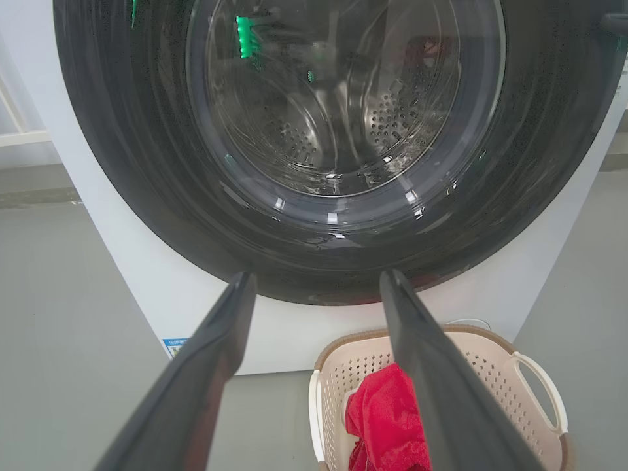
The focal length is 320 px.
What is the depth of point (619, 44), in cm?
25.1
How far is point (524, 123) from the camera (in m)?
0.309
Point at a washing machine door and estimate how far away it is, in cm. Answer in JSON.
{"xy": [116, 164], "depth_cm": 30.5}
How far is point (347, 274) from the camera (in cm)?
40.6
